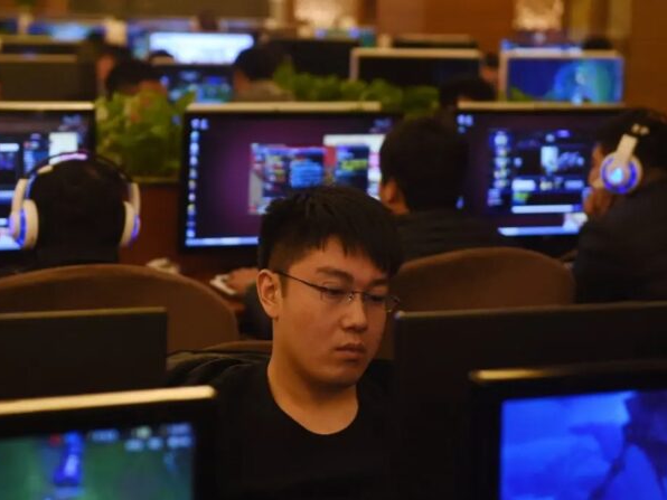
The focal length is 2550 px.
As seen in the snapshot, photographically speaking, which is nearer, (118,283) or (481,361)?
(481,361)

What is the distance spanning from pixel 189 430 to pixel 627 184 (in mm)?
5167

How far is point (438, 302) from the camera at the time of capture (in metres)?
5.48

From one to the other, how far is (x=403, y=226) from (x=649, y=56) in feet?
9.64

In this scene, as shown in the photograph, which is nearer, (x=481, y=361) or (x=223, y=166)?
(x=481, y=361)

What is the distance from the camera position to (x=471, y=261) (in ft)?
18.3

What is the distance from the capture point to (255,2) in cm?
2653

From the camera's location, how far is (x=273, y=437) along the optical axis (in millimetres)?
3070

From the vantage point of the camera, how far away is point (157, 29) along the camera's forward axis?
1845 centimetres

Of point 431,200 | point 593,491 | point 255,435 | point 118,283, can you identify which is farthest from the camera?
point 431,200

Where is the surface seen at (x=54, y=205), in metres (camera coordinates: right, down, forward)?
(-0.65, -0.10, 5.94)

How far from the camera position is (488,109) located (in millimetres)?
8339

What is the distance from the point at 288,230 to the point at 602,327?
88 cm

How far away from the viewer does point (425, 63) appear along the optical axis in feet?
40.5

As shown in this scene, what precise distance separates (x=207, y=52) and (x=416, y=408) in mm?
15234

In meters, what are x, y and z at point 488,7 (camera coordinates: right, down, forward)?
(1.34, -2.10, 21.99)

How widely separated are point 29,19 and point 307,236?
1678 cm

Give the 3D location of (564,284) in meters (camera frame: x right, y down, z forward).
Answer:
(0.53, 0.08, 5.83)

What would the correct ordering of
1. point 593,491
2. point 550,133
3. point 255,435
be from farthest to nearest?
point 550,133, point 255,435, point 593,491

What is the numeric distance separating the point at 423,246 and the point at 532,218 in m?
2.42

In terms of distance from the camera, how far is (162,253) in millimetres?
8055

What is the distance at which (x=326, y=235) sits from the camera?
3.27m

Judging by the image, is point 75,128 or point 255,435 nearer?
point 255,435
